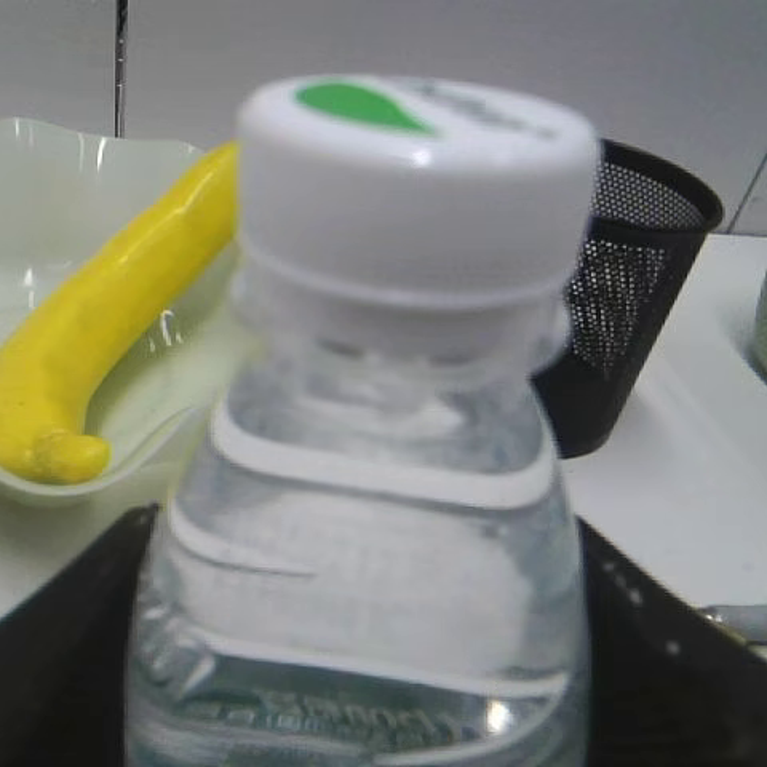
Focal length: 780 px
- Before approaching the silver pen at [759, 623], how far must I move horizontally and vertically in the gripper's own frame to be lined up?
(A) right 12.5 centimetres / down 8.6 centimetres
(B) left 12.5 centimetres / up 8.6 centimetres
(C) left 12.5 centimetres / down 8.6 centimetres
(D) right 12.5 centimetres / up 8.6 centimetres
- (A)
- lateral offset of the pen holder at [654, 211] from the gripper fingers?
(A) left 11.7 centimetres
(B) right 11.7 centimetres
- (B)
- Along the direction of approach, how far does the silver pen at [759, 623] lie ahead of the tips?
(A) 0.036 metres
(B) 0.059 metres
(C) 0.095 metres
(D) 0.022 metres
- (C)
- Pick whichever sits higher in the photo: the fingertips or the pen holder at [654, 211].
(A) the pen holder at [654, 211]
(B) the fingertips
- (A)
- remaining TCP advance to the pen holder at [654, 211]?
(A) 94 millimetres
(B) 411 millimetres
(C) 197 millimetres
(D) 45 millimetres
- (C)
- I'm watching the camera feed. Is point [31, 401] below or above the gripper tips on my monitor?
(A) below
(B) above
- (B)
